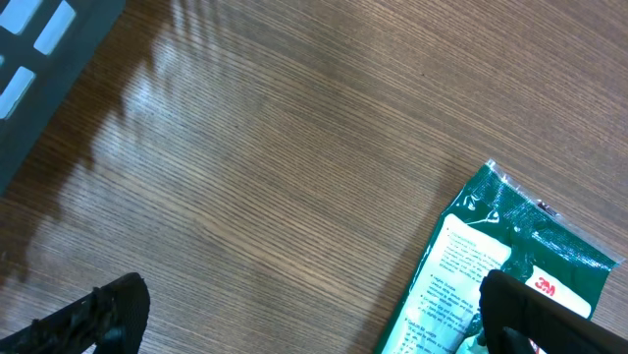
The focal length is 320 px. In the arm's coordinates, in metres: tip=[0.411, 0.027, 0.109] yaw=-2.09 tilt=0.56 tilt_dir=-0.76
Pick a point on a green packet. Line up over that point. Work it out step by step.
Green packet: pixel (500, 231)
Spot straight below the gripper: (287, 243)
Offset right in the picture ≈ 0.153 m
Offset up in the picture ≈ 0.007 m
Picture right, in the arm's axes = (cos(yaw), sin(yaw)) = (cos(-2.09), sin(-2.09)) = (-0.496, -0.868)
Picture up, in the arm's axes = (-sin(yaw), cos(yaw)) = (0.868, -0.496)
Move = offset right × picture right + offset up × picture up = 0.153 × (-0.496, -0.868) + 0.007 × (0.868, -0.496) = (-0.070, -0.136) m
New position = tip + move = (0.411, 0.027) + (-0.070, -0.136) = (0.341, -0.109) m
Distance to move = √((-0.070)² + (-0.136)²) = 0.153 m
Lined up before moving (within 0.02 m)? 0.153 ≥ 0.02, so no
